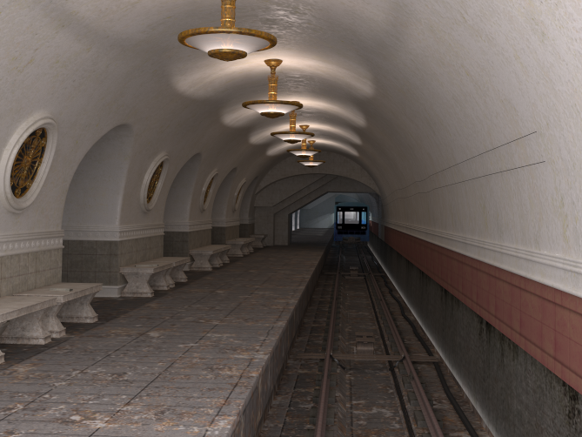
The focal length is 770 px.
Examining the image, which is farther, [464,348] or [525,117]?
[464,348]

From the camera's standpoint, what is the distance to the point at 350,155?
29.5m

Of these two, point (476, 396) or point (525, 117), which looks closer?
point (525, 117)

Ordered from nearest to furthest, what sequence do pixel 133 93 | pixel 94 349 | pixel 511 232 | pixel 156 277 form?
pixel 511 232 → pixel 94 349 → pixel 133 93 → pixel 156 277

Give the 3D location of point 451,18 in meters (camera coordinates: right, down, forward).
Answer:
(1.33, -1.66, 6.33)

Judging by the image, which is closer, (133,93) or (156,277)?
(133,93)

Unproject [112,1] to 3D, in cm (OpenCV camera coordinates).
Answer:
(-186, -226, 794)

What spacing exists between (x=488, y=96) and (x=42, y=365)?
4967 mm

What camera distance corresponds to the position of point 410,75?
946 centimetres

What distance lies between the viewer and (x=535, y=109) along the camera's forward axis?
571cm

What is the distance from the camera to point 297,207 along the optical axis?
3434 cm

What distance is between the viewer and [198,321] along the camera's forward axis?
10700mm

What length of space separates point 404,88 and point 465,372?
4.16 metres

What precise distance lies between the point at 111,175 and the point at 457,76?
7537 mm

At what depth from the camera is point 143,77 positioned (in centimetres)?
1090

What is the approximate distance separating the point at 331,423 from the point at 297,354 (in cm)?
450

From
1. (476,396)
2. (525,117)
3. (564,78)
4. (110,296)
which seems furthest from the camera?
(110,296)

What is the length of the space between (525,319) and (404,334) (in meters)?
9.34

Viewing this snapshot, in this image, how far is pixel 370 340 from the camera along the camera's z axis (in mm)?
14230

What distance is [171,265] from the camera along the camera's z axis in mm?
14962

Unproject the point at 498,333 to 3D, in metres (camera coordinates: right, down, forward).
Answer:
(2.36, 1.30, 8.80)

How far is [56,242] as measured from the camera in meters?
10.6

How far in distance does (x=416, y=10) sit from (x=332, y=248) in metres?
46.2
